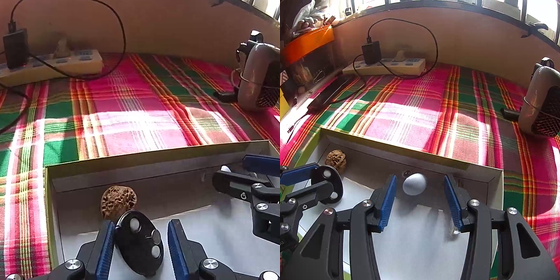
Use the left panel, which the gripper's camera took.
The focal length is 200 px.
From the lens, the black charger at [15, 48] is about 277 mm away.
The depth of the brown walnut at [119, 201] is 132 mm.
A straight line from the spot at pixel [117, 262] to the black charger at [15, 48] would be 354 mm long.
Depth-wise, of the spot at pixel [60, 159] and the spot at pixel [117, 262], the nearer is the spot at pixel [117, 262].
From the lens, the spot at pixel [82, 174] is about 154 mm away.
